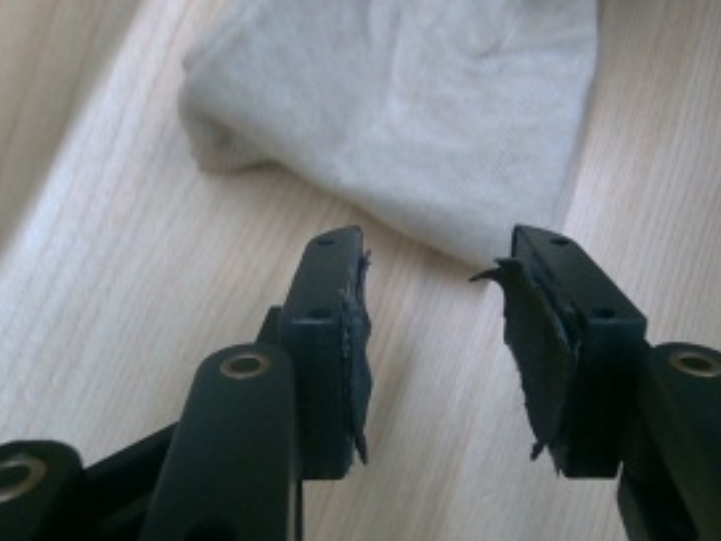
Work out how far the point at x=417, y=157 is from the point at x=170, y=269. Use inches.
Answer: 2.5 inches
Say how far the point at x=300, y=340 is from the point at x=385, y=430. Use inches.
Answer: 2.7 inches
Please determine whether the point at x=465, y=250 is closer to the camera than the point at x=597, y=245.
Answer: yes
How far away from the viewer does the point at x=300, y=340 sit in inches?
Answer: 3.1 inches
